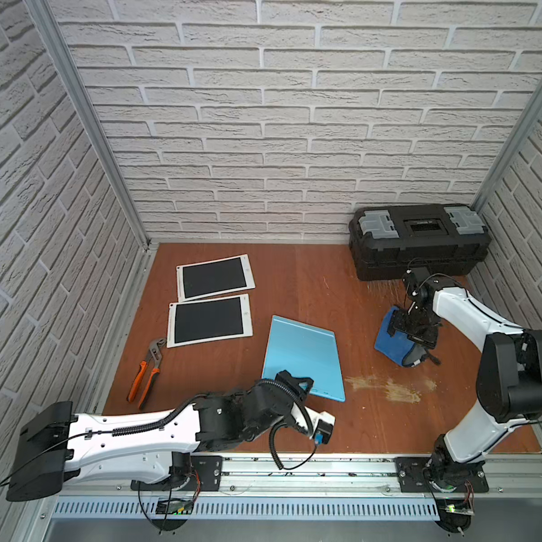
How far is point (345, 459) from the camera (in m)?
0.788
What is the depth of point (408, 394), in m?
0.882
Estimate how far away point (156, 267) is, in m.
1.157
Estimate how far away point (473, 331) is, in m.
0.566
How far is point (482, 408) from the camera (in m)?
0.524
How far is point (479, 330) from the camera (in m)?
0.546
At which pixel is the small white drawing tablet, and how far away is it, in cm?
(218, 277), 112.6 cm
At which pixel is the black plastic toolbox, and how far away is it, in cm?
(389, 241), 99.9 cm
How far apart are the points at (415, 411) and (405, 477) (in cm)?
16.3
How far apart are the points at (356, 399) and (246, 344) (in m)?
0.341
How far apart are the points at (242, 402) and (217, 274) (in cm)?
62.9
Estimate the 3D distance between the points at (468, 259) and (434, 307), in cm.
46.6
